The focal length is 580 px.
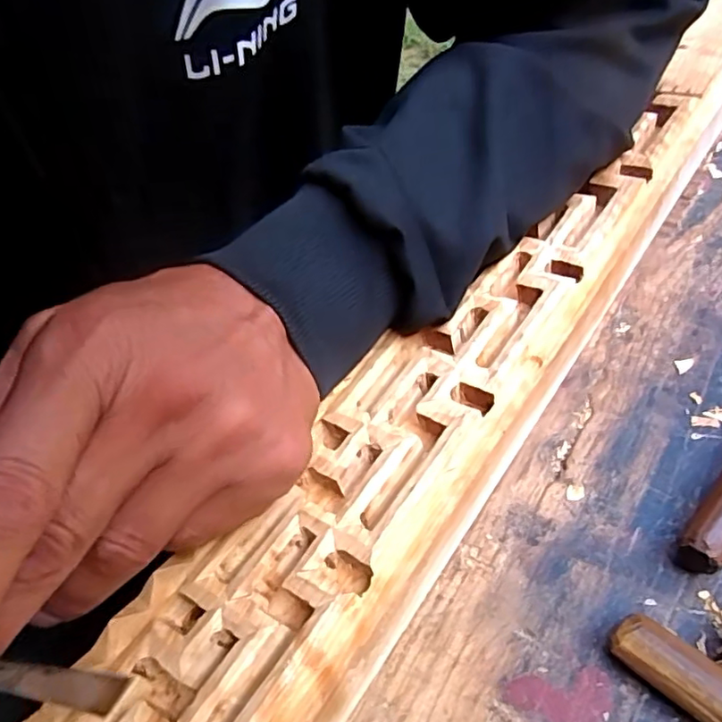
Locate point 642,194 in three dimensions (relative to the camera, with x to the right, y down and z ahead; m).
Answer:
(0.143, -0.083, 0.285)

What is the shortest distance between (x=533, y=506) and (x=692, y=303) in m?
0.134

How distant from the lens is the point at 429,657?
7.48 inches

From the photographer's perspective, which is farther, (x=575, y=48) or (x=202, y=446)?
(x=575, y=48)

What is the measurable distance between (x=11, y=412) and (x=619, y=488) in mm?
197

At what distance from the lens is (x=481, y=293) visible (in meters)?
0.263

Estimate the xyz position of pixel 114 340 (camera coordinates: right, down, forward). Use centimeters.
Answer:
(-6.3, -0.4, 16.6)

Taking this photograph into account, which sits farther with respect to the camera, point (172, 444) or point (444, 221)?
point (444, 221)

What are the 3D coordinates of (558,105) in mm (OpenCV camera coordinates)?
(86, -107, 250)

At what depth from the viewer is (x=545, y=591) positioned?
0.193m

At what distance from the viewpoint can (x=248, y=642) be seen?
0.183 m

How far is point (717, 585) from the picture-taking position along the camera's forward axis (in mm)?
178

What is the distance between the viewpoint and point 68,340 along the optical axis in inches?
6.44

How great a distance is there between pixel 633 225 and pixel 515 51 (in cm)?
9.5

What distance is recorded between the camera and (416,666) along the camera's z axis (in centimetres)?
18.9

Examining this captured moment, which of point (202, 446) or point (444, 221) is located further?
point (444, 221)

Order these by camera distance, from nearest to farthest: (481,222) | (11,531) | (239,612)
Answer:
1. (11,531)
2. (239,612)
3. (481,222)

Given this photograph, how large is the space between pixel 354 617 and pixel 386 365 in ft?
0.353

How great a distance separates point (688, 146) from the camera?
12.02 inches

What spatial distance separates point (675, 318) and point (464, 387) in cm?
11.4

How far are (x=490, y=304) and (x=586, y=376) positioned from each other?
5.5 centimetres

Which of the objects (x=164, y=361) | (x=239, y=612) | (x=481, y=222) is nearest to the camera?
(x=164, y=361)

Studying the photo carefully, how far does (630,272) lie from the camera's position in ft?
0.936
